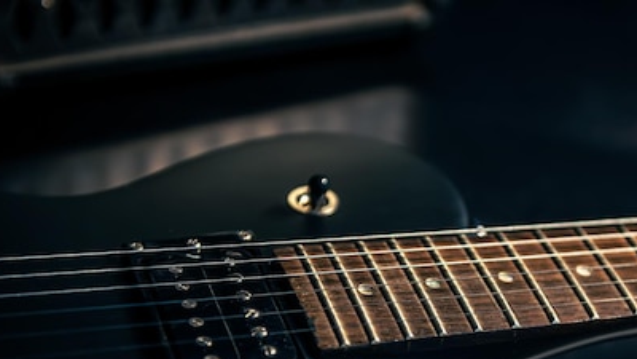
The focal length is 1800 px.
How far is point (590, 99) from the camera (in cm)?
92.6
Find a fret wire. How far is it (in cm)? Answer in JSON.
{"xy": [325, 300], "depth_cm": 63.1}
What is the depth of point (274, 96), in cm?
85.1
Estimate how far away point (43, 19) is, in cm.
75.9
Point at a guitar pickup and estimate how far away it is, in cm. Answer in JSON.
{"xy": [226, 329], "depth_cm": 61.4}
